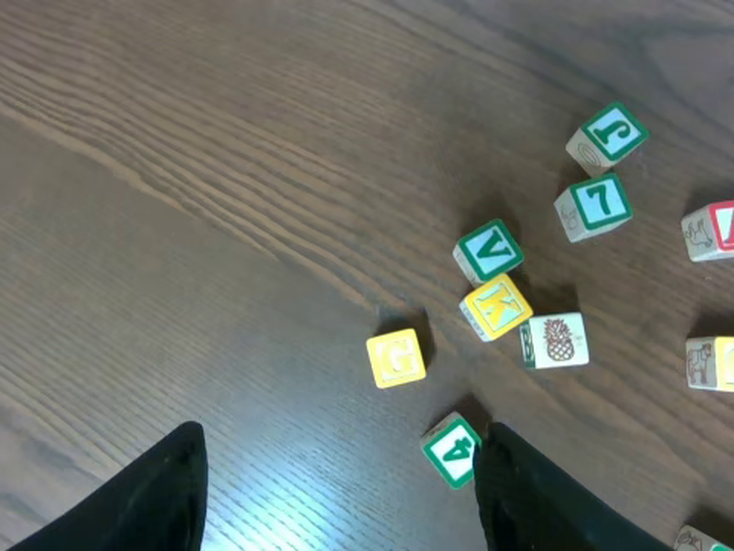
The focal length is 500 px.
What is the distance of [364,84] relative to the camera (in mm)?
361

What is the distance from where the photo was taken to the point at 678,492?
304mm

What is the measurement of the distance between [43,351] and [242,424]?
6.23 inches

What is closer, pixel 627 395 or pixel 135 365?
pixel 627 395

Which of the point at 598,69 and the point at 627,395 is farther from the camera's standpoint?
the point at 598,69

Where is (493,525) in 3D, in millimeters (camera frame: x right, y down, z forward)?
(23, 46, 92)

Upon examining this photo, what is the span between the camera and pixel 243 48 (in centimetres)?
37.4

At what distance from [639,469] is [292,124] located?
1.048 feet

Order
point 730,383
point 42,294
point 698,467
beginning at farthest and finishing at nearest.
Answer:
1. point 42,294
2. point 698,467
3. point 730,383

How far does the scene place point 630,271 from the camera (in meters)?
0.33

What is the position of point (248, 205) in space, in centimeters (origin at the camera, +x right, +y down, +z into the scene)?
(-8.5, -5.0, 35.2)

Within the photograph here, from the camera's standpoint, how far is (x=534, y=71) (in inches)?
13.96

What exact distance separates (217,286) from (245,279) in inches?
0.80

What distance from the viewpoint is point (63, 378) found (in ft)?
1.11

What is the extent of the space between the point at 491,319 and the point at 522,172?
0.361 ft

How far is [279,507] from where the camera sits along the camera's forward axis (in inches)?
12.46

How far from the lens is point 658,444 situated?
309 mm
